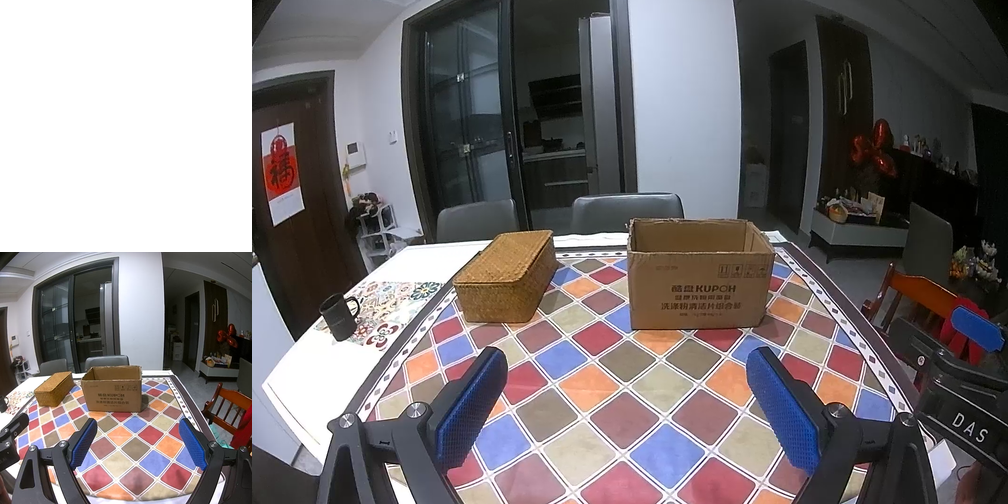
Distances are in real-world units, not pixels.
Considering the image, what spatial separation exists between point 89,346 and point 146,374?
316.8cm

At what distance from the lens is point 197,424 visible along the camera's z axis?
0.365 meters

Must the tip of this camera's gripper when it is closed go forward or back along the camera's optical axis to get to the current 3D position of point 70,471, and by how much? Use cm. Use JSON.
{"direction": "back", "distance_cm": 7.8}

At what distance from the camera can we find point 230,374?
1.899m

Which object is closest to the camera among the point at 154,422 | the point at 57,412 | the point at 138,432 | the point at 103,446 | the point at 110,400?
the point at 103,446

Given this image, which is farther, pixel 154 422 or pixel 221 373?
pixel 221 373

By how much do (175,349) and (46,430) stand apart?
145.61 inches

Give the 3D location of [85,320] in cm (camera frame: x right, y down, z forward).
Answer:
(-139.6, -192.2, 352.0)

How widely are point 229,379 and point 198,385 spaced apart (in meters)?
0.999

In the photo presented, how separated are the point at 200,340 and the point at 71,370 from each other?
2735mm

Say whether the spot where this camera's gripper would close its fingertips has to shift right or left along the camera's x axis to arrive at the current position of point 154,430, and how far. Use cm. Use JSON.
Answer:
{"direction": "right", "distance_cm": 8.2}

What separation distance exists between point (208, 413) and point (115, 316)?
146.4cm

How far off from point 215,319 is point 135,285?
1801 millimetres

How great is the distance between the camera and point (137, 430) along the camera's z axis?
0.385 metres

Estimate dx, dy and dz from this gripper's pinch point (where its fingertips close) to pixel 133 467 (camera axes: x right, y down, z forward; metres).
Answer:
(0.001, 0.196, 0.133)

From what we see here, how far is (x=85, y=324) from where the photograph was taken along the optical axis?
3.618m

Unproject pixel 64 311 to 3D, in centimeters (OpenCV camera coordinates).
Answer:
(-98.2, -105.8, 149.4)

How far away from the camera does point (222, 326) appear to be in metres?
1.807

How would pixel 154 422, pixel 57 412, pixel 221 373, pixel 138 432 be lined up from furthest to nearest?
pixel 221 373, pixel 57 412, pixel 154 422, pixel 138 432

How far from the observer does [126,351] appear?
63.12 inches

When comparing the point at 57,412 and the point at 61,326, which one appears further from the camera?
the point at 61,326

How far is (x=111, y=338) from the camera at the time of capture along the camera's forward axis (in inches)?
65.48

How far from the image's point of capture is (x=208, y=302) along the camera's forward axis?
5.509 feet

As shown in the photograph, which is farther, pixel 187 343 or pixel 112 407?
pixel 187 343

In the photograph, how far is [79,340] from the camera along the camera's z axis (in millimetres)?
3570

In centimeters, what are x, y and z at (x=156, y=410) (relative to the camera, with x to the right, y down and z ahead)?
(12.7, 13.5, 47.2)

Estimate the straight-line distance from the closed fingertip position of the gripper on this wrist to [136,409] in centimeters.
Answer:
34.8
